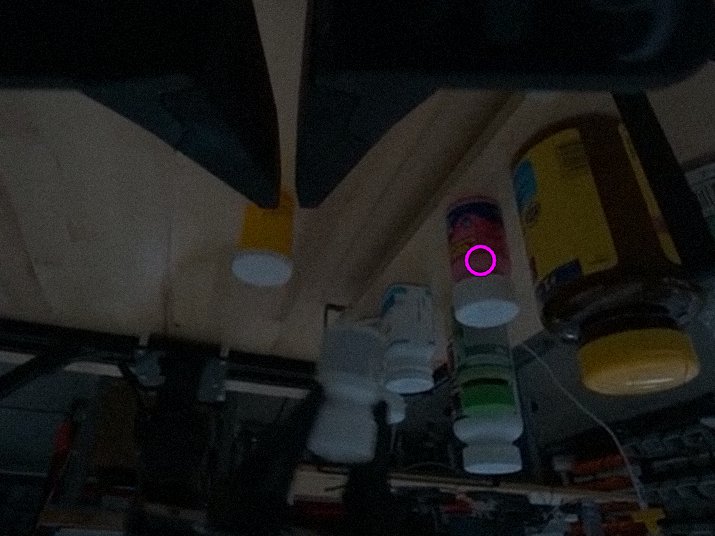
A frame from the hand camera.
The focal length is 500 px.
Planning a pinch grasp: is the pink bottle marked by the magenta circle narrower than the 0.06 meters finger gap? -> yes
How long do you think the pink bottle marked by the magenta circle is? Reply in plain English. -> The longest visible dimension of the pink bottle marked by the magenta circle is 0.084 meters.
